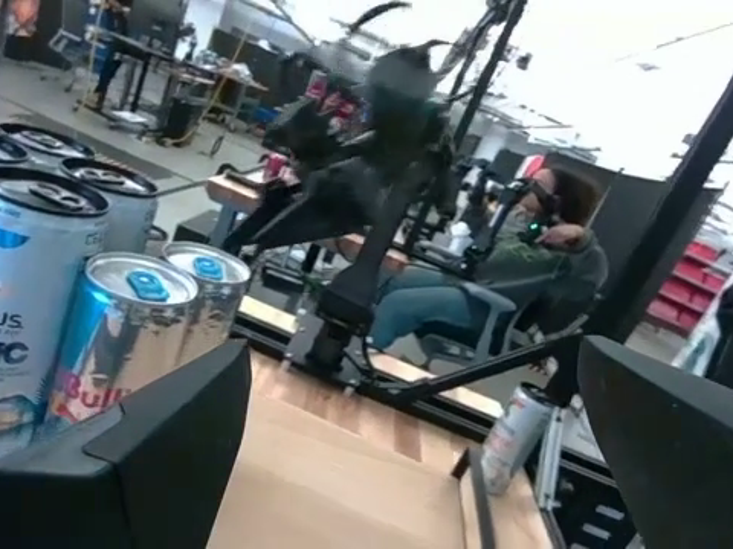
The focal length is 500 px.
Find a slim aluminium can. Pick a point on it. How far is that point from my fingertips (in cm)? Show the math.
Where the fingertips would meet: at (412, 365), depth: about 11.0 cm
Slim aluminium can: at (518, 432), depth: about 66.6 cm
Ahead = object depth - fingertip depth = 66.6 - 11.0 = 55.6 cm
Right of the fingertips: about 19.5 cm
Down from the fingertips: about 18.9 cm
Total distance = sqrt(ahead^2 + right^2 + down^2) = sqrt(55.6^2 + 19.5^2 + 18.9^2) = 61.9 cm
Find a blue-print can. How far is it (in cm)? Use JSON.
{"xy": [138, 292], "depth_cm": 23.1}
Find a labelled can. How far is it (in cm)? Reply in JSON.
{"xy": [35, 212], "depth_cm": 21.5}
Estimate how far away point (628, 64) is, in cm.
452.6
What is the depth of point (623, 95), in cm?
463.4
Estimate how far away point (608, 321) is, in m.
0.740
